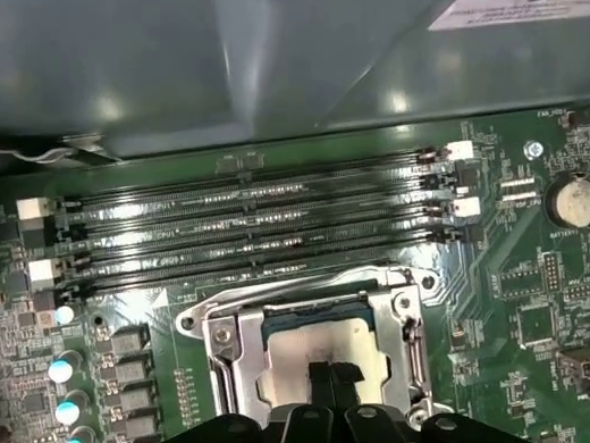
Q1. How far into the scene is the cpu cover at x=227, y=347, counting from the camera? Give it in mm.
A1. Somewhere near 168 mm.

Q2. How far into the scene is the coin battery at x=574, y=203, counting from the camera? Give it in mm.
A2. Somewhere near 179 mm.

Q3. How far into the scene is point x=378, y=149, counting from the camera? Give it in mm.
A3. Somewhere near 173 mm.

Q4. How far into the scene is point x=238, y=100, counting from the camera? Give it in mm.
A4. Somewhere near 109 mm.

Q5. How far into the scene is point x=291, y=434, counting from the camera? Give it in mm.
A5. Somewhere near 101 mm.

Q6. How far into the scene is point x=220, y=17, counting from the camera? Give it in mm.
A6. Somewhere near 62 mm.

